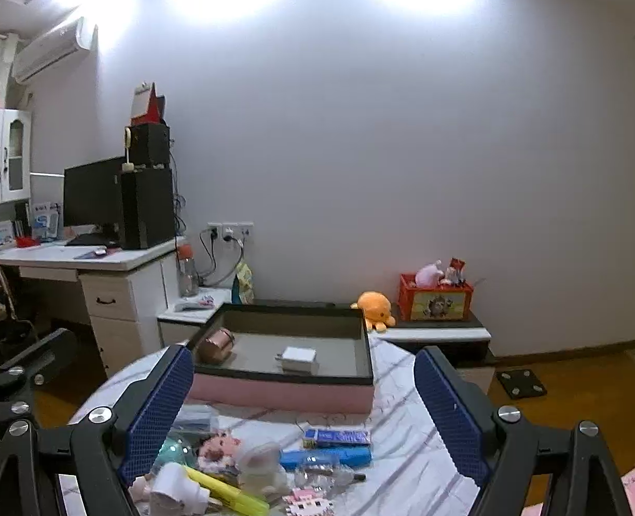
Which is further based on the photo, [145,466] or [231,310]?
[231,310]

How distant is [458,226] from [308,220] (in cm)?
74.4

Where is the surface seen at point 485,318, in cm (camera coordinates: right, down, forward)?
(92.8, 32.4, 157.0)

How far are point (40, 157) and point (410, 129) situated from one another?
2471 mm

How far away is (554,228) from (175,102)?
7.145 ft

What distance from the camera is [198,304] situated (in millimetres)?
1382

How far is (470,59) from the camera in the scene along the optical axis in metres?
1.27

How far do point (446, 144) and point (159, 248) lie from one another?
143.3 cm

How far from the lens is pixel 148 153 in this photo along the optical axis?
1.25 m

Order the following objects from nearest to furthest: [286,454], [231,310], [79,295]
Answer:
[286,454], [231,310], [79,295]

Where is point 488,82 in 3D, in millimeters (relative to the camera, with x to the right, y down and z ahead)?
(891, -902, 1293)

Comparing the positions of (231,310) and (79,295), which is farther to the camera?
(79,295)

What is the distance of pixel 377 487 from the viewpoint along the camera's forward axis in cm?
26.3

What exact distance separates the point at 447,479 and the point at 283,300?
1.41 m

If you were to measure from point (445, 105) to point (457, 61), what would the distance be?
0.900 feet

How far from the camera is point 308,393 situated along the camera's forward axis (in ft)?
1.26

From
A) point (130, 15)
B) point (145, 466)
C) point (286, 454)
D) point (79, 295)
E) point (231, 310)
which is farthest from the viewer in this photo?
point (79, 295)

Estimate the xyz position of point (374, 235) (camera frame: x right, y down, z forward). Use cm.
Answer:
(27.6, -10.7, 152.5)

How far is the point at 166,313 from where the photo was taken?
1.33m

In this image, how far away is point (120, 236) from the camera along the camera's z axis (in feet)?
4.17

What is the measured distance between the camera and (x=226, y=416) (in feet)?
1.22

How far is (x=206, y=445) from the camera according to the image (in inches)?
11.32
